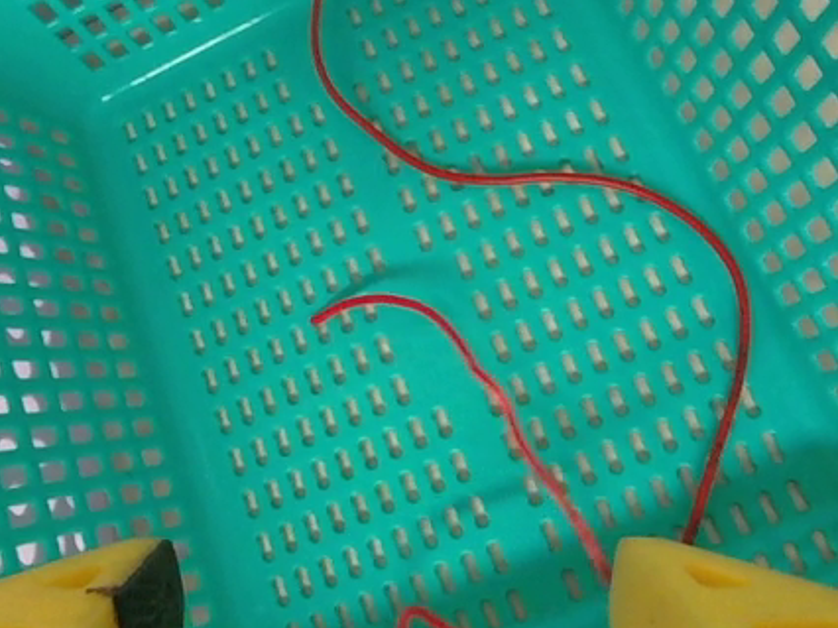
### What lateral offset separates the teal basket located at column 89, row 191 from the gripper's fingertips (cm)?
Left by 11.2 cm

### Given the gripper's current pointing direction, how far ahead of the fingertips is the teal basket located at column 89, row 191 (cm)?
About 20.7 cm

